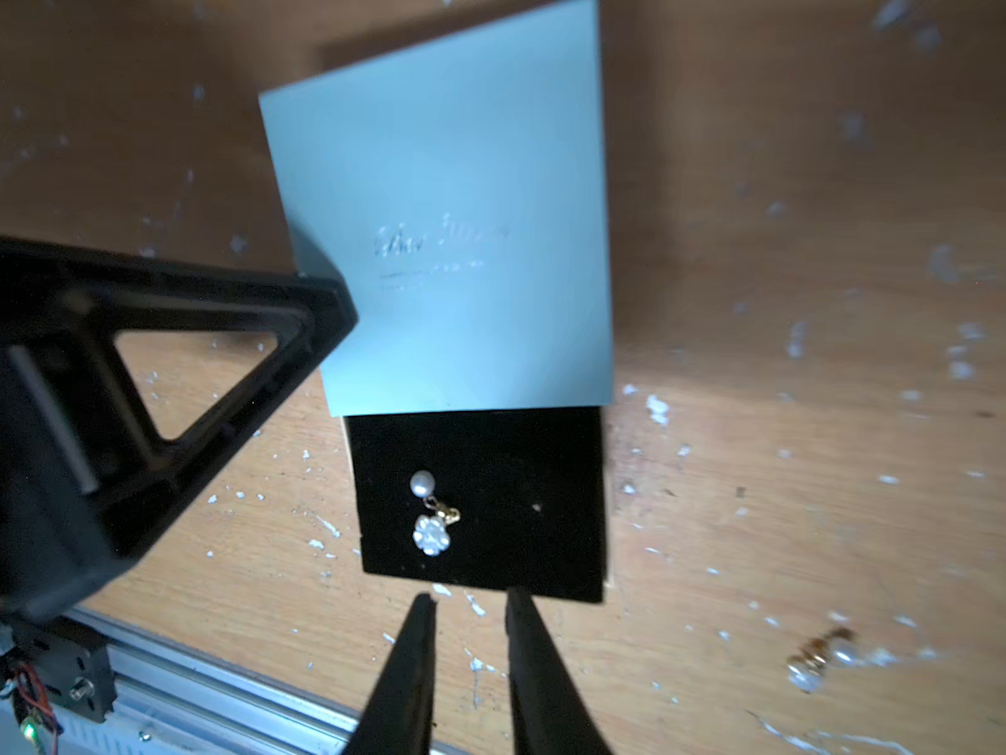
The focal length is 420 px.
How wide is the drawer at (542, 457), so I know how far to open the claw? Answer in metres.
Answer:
About 0.058 metres
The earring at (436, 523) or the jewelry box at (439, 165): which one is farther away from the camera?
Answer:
The earring
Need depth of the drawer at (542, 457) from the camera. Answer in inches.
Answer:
About 5.0 inches
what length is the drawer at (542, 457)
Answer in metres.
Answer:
About 0.083 metres
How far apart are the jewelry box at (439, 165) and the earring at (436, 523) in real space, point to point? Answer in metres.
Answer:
About 0.103 metres
